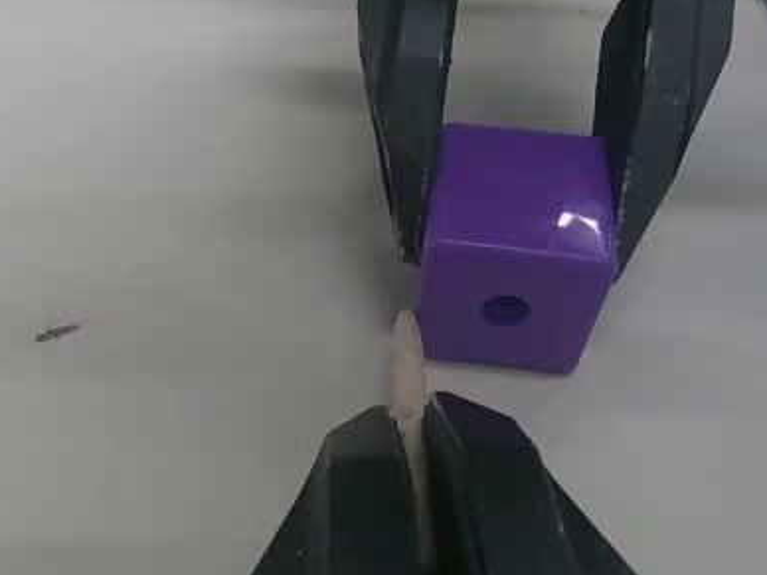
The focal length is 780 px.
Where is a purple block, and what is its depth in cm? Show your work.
Position in the image: (514, 244)
Edge pixels: (425, 238), (616, 259)
Span in the image = sqrt((616 - 425)**2 + (259 - 238)**2) = 192 px
True span ~ 2.8 cm
Depth = focal length * true span / span in the image = 780 * 2.8 / 192 = 11.4 cm
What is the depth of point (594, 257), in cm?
11.3
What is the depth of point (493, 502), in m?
0.07
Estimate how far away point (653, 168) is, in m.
0.12
